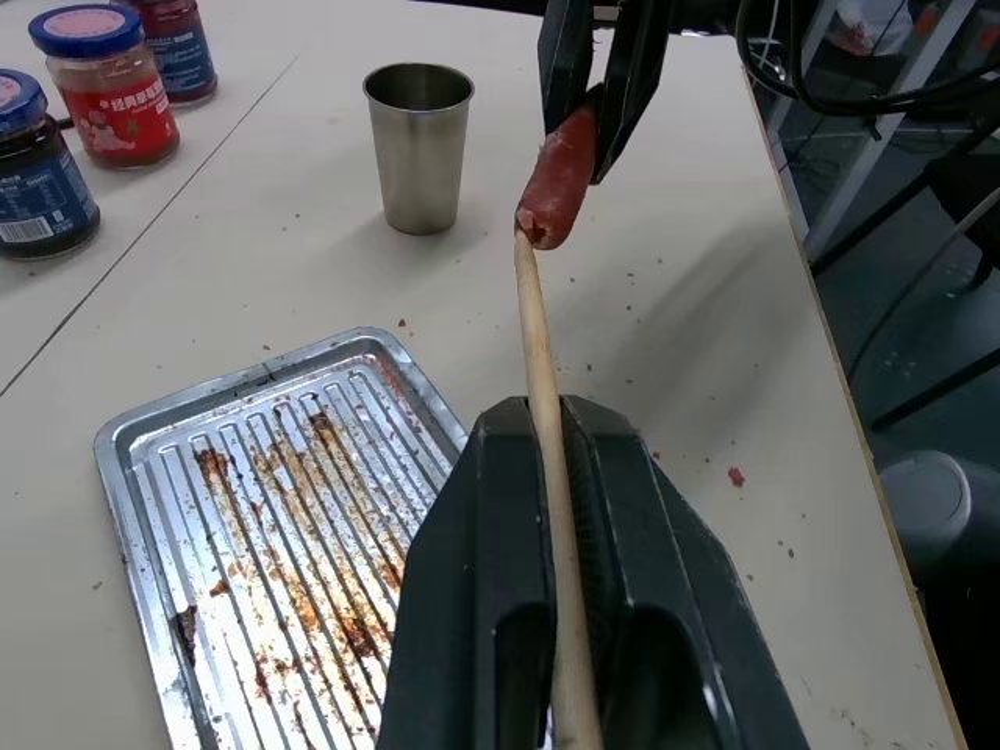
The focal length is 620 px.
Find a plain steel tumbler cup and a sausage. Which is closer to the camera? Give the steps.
Plain steel tumbler cup: at (439, 116), depth ≈ 32.7 cm
Sausage: at (550, 203), depth ≈ 13.8 cm
Compare the depths: 13.8 < 32.7
Answer: sausage
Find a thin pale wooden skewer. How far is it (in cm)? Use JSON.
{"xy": [574, 703], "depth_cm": 6.4}
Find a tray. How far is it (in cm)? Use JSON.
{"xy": [272, 488], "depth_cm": 25.1}
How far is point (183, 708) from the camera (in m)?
0.190
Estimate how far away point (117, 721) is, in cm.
18.8
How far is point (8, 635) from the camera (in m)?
0.204
